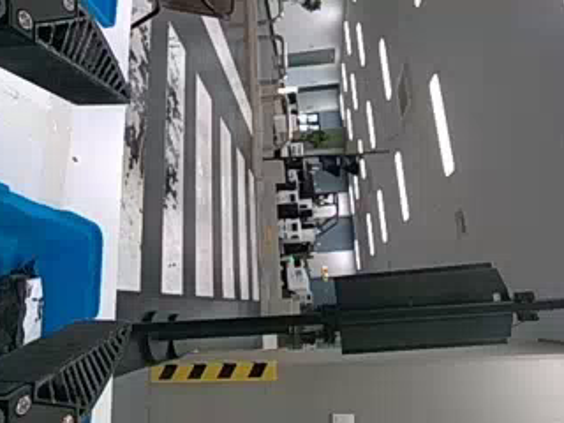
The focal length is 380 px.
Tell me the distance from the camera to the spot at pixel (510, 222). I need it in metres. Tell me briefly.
The depth is 3.29 metres.
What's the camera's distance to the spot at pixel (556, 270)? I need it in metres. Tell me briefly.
2.69 metres.
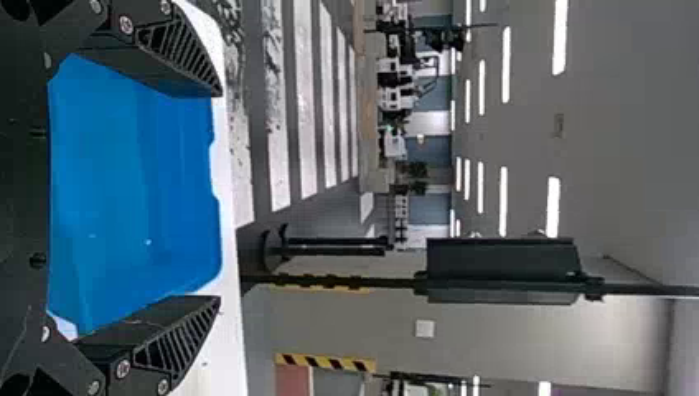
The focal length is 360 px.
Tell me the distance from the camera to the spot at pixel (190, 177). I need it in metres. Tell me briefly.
The depth is 0.52 metres.
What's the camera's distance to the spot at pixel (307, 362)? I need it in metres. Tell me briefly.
2.75 metres.
